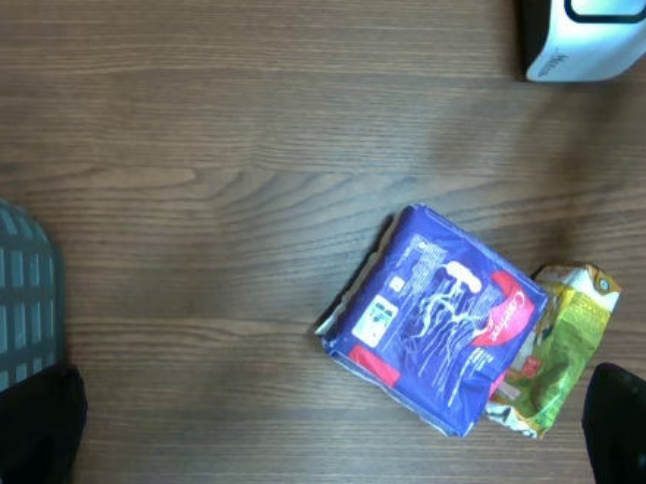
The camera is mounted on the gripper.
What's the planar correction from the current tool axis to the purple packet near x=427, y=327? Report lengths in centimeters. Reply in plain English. The alignment correction needed for the purple packet near x=427, y=327 in the end effector's frame is 7.1 centimeters to the right and 14.3 centimeters down.
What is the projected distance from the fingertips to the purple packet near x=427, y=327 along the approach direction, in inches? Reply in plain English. The forward distance from the fingertips along the approach axis to the purple packet near x=427, y=327 is 7.8 inches.
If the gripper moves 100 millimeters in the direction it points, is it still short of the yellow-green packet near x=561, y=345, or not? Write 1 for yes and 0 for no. 1
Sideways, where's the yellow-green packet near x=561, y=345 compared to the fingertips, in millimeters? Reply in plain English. Lining my fingers up with the yellow-green packet near x=561, y=345 takes a sideways move of 173 millimeters to the right.
